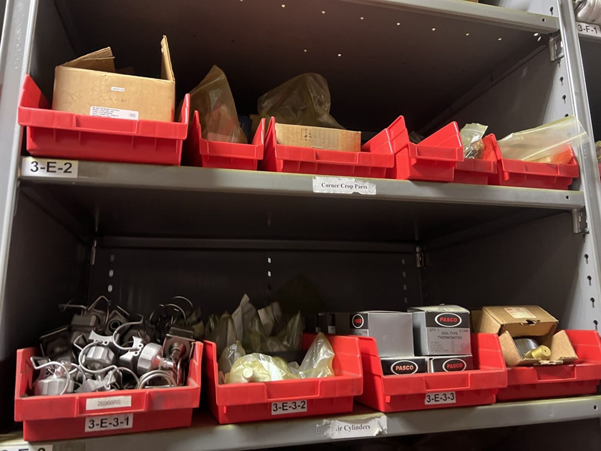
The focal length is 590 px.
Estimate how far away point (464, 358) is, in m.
1.029
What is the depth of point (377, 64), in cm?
129.7
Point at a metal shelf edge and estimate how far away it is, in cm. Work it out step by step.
Location: (306, 186)
Endpoints: (24, 177), (583, 198)
Size in the image = sqrt((583 - 24)^2 + (198 - 177)^2) = 559 px
Real size ≈ 93.4 cm
Distance = focal length * real size / size in the image = 590 * 93.4 / 559 = 98.6 cm
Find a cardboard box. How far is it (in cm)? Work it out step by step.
Location: (113, 89)
Endpoints: (54, 84), (175, 94)
Size in the image = sqrt((175 - 54)^2 + (94 - 84)^2) = 121 px
Real size ≈ 19.1 cm
Distance = focal length * real size / size in the image = 590 * 19.1 / 121 = 93.1 cm
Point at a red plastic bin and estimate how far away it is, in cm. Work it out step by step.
Location: (81, 416)
Endpoints: (14, 411), (198, 401)
Size in the image = sqrt((198 - 14)^2 + (411 - 401)^2) = 184 px
Real size ≈ 26.4 cm
Distance = focal length * real size / size in the image = 590 * 26.4 / 184 = 84.7 cm
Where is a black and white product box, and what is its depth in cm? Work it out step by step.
Location: (384, 330)
Endpoints: (348, 315), (412, 343)
Size in the image = sqrt((412 - 348)^2 + (343 - 315)^2) = 70 px
Real size ≈ 12.2 cm
Distance = focal length * real size / size in the image = 590 * 12.2 / 70 = 102.8 cm
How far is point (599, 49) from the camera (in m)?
1.325
